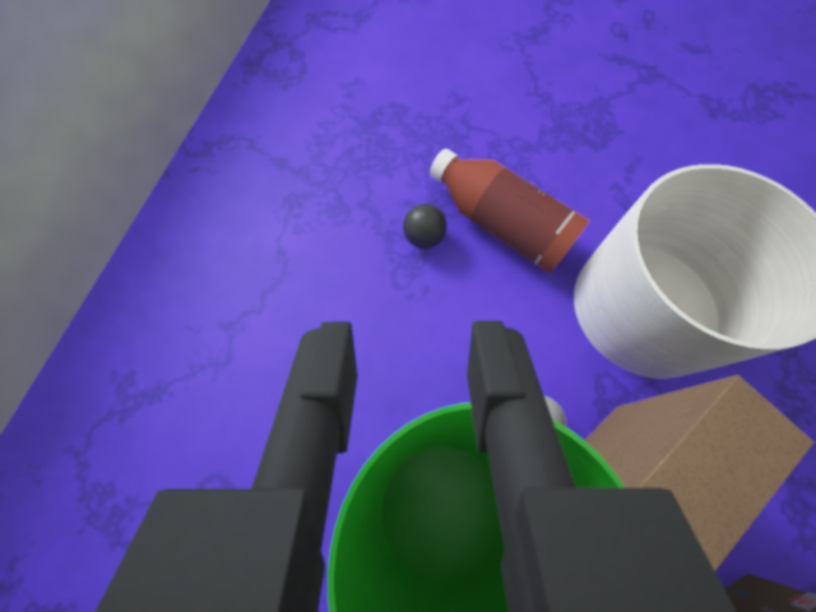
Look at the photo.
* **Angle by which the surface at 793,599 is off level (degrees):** 90 degrees
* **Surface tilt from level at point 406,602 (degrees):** 87 degrees
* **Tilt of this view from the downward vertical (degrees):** 21 degrees
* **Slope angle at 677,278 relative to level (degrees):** 0 degrees
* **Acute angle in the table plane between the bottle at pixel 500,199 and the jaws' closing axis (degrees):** 39 degrees
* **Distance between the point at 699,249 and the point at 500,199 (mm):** 194 mm
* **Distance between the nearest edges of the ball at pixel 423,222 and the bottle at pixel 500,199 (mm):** 15 mm
